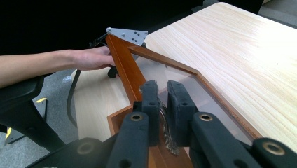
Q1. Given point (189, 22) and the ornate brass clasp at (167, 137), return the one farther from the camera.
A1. Point (189, 22).

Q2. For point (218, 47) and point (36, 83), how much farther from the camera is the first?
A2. 2.5 inches.

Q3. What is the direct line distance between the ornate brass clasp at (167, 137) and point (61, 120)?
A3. 54.3 inches.

